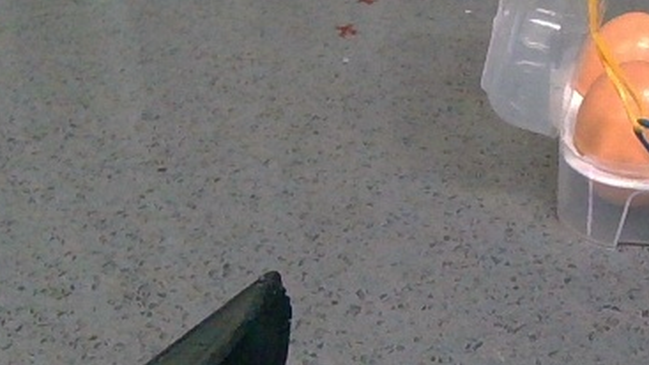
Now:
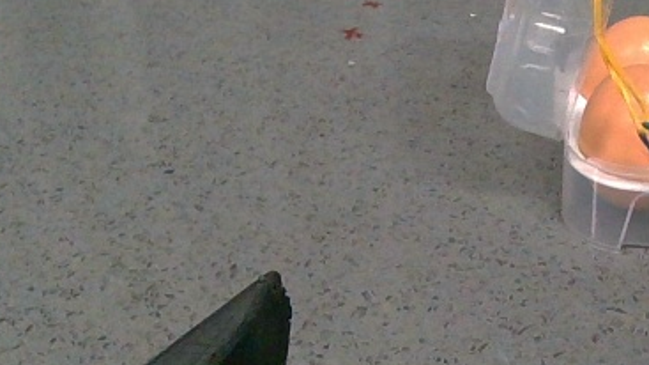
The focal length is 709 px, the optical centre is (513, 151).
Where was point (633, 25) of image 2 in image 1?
[629, 21]
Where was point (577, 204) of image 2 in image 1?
[573, 202]
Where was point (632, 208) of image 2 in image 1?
[628, 205]
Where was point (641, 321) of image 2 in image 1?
[637, 319]
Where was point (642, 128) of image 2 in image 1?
[638, 125]
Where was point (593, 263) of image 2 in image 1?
[589, 260]
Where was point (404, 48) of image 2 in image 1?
[399, 45]
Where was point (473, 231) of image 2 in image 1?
[468, 229]
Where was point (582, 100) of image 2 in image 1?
[578, 96]
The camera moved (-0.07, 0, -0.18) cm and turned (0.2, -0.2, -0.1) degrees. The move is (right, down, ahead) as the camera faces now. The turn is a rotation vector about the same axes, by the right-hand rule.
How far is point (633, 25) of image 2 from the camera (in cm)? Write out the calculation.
In image 1: (629, 21)
Lens distortion: small
With the camera's turn undone = (629, 21) rotated by (-0.2, 0.2, 0.1) degrees = (632, 24)
Shift in x = 632 - 633 = -1 px, too small to triangulate
Depth ~ 27.8 cm
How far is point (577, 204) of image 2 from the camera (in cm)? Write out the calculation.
In image 1: (573, 202)
Lens distortion: small
With the camera's turn undone = (573, 202) rotated by (-0.2, 0.2, 0.1) degrees = (575, 205)
Shift in x = 575 - 577 = -2 px, too small to triangulate
Depth ~ 25.4 cm
